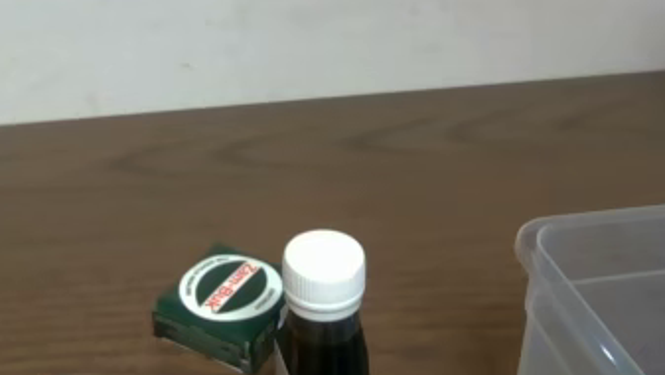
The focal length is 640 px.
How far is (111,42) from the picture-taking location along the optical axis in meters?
0.550

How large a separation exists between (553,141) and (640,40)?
196mm

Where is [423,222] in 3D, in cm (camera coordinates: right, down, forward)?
(6.1, 2.4, 45.3)

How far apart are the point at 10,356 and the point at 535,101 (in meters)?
0.511

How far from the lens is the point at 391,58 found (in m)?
0.617

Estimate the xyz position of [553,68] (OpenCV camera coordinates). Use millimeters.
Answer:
(219, -120, 665)

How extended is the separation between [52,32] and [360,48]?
0.906 feet

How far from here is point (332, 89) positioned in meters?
0.620

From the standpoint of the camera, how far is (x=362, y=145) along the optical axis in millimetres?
555

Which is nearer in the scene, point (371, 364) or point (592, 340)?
point (592, 340)

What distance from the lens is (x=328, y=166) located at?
0.519 meters

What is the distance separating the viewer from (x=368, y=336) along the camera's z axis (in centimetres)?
35.4

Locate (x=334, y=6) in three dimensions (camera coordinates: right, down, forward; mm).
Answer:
(0, -162, 579)

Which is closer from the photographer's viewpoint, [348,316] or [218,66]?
[348,316]

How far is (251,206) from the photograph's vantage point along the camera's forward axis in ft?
1.529

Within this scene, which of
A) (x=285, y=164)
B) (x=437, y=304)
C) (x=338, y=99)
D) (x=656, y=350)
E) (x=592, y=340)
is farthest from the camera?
(x=338, y=99)

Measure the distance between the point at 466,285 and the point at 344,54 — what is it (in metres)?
0.288

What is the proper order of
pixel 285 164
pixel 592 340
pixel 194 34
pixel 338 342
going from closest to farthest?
pixel 592 340 → pixel 338 342 → pixel 285 164 → pixel 194 34

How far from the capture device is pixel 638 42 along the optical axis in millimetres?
673

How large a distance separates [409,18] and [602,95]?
20.9 cm

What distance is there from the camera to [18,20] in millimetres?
524

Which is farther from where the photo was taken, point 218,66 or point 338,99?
point 338,99

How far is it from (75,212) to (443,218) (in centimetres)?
26.4
